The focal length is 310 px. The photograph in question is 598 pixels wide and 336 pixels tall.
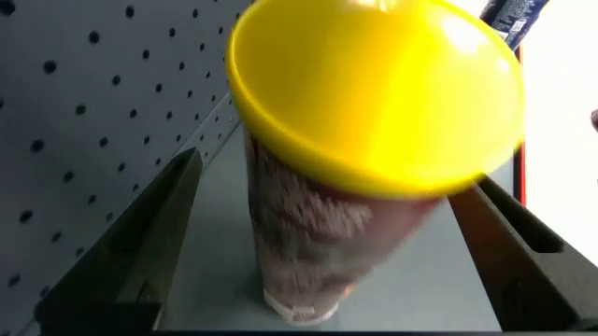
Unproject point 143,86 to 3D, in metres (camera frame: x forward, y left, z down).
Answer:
(0.192, 0.097, -0.056)

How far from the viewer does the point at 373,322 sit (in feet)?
0.759

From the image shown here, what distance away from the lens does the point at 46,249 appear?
0.166 meters

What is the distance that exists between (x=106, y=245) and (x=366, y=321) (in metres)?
0.207

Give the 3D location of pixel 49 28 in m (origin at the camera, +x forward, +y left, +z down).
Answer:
(0.131, 0.106, -0.063)

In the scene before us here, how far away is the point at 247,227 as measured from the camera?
10.63 inches

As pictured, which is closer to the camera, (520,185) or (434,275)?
(434,275)

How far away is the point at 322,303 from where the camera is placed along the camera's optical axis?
161mm

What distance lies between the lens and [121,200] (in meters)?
0.207

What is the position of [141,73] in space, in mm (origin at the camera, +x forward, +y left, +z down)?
(187, 96, -63)

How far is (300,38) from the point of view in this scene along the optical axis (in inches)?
2.81

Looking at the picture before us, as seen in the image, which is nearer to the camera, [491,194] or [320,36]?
[320,36]

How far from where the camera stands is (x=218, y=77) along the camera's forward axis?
0.270 metres

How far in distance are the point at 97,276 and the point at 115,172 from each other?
146 millimetres

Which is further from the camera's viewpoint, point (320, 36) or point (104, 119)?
point (104, 119)

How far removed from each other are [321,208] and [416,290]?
0.210 m

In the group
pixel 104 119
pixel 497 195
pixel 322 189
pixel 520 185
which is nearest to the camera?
pixel 322 189

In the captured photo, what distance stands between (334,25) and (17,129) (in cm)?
14.4

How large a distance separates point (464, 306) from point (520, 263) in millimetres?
193

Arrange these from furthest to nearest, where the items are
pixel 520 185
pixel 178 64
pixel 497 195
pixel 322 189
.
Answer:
pixel 520 185
pixel 178 64
pixel 497 195
pixel 322 189

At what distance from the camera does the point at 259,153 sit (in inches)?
2.91

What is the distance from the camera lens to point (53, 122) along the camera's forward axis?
0.146m
